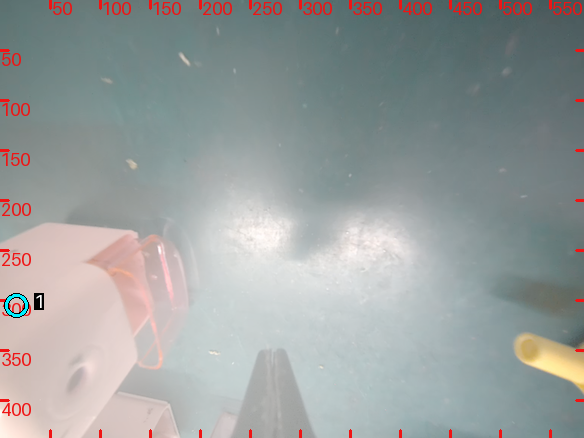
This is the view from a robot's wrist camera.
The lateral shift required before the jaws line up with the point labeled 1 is 0.081 m left.
